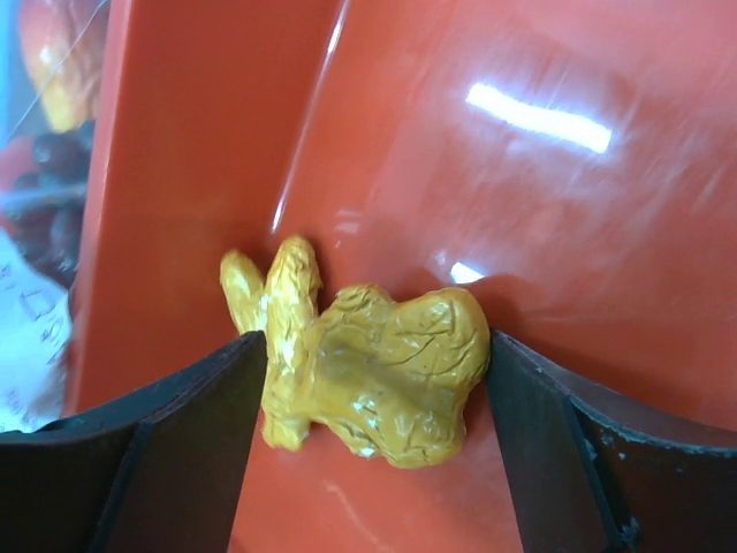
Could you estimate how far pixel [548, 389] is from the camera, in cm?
Approx. 9.3 centimeters

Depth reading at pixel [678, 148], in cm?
Approx. 11.3 centimeters

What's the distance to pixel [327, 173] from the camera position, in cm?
Approx. 18.7 centimeters

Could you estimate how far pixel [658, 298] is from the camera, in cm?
Approx. 11.9 centimeters

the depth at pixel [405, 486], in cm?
Approx. 18.0 centimeters

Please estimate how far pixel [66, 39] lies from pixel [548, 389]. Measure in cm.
Approx. 26.2 centimeters

